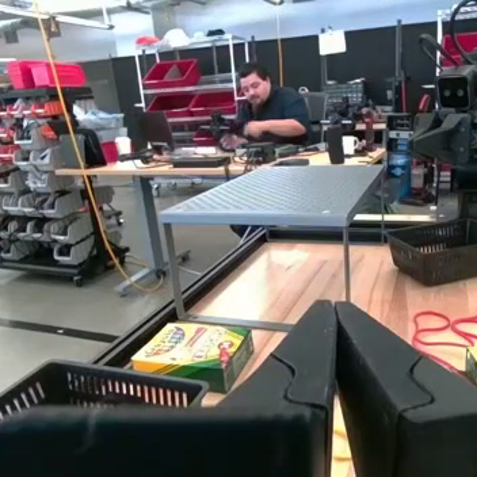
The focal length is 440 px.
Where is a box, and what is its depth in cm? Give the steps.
Location: (197, 351)
Endpoints: (139, 351), (246, 361)
Size in the image = √((246 - 139)² + (361 - 351)²) = 107 px
Actual size ≈ 10.3 cm
Distance = focal length · actual size / size in the image = 440 · 10.3 / 107 = 42.4 cm
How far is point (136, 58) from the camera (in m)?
4.653
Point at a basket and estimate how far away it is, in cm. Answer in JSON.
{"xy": [458, 250], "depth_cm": 58.0}
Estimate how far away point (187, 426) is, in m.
0.035
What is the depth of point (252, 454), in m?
0.035
